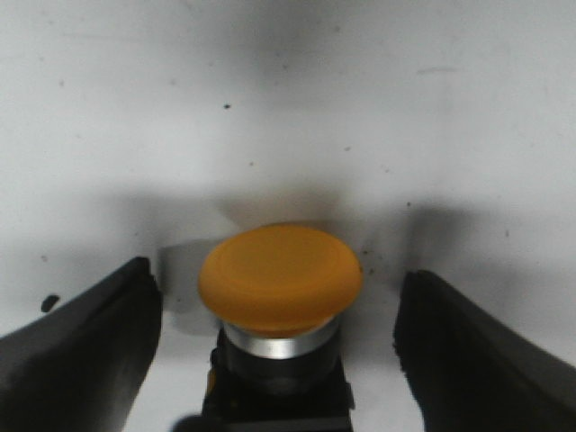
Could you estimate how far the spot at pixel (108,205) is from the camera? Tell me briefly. In camera coordinates, the spot at pixel (108,205) has a depth of 11.4 centimetres.
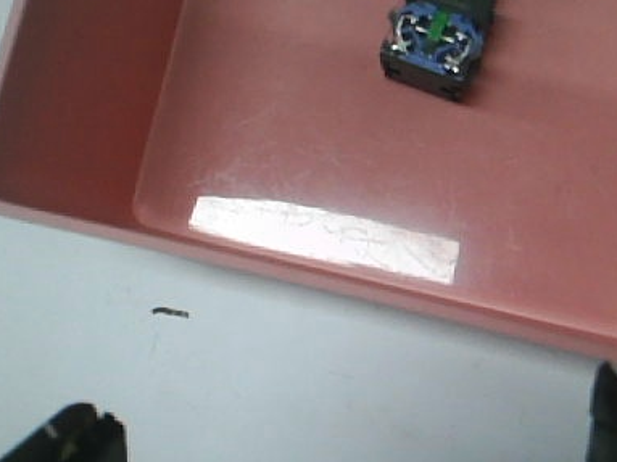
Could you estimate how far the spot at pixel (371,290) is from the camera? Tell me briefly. In camera coordinates, the spot at pixel (371,290) has a depth of 22.9 centimetres.
